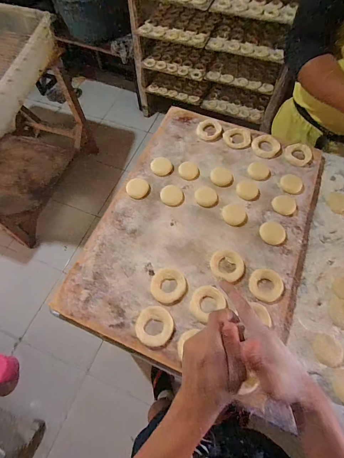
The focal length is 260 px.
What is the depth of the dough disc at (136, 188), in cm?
61.6
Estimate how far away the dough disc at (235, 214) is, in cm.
58.1
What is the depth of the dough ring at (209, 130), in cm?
69.1
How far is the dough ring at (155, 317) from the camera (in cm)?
48.1
